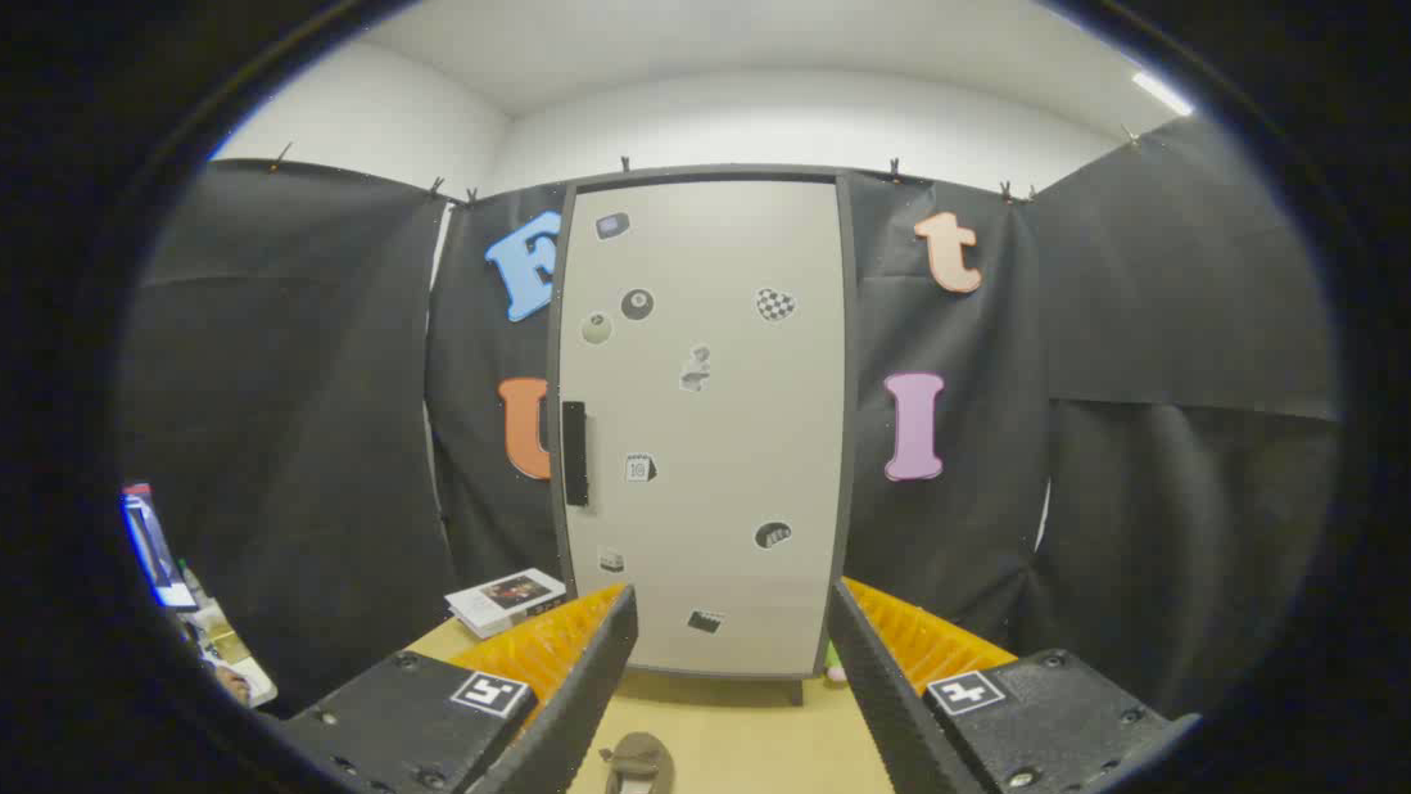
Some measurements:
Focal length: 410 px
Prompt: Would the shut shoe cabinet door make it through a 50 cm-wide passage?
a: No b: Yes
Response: b

